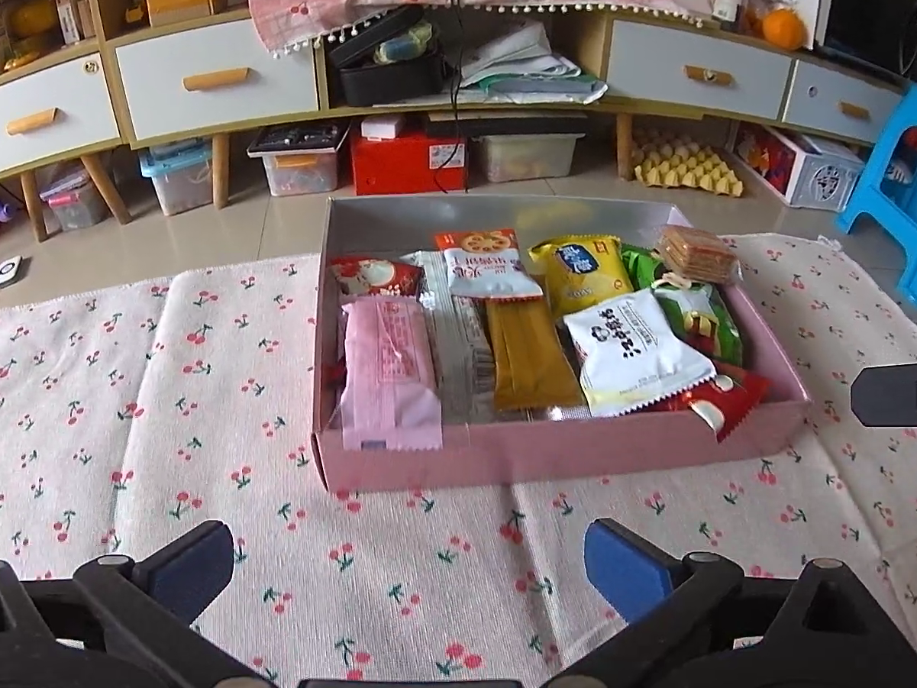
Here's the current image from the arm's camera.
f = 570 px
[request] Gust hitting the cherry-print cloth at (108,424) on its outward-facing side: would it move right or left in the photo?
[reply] right
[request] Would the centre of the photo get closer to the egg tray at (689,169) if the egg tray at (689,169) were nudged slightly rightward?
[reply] no
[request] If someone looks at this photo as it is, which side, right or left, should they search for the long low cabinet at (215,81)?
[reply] left
